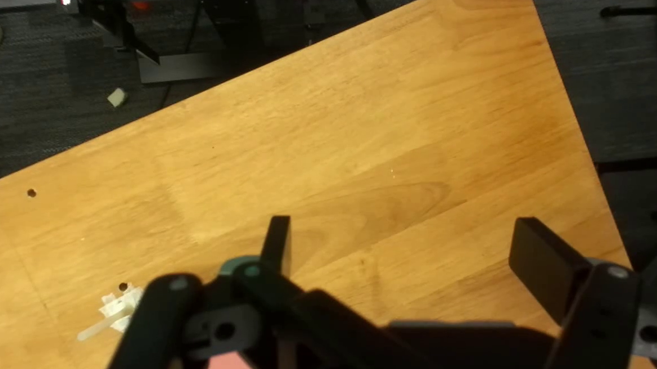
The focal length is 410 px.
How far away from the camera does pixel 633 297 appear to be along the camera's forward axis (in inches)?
4.01

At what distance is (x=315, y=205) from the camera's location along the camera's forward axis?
44.1cm

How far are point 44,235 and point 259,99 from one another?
260 millimetres

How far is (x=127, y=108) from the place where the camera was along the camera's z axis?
112.7 cm

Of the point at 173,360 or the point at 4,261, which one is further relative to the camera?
the point at 4,261

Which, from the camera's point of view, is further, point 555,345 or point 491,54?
point 491,54

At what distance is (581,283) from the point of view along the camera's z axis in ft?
0.389

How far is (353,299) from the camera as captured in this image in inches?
17.80

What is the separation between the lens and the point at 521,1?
44.5cm

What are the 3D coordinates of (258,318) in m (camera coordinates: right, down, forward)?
(-0.018, 0.034, 0.107)

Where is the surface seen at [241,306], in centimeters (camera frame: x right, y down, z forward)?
(-2.3, 3.3, 11.0)

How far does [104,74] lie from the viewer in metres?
1.118

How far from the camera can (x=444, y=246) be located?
1.498ft

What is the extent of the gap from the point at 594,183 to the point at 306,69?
343mm

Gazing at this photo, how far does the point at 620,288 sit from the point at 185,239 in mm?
396

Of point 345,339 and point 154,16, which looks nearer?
point 345,339

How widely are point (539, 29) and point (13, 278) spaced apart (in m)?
0.610

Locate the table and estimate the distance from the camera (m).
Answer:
[359,168], 0.443 m
